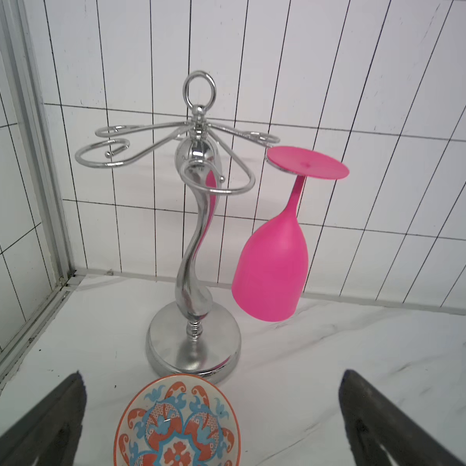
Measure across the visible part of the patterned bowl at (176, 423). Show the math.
True span ≈ 11.9 cm
Edges: (120, 420), (236, 420)
Span in pixels = 236 − 120 = 116 px
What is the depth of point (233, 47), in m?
0.375
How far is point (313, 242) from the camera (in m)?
0.493
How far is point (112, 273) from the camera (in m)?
0.551
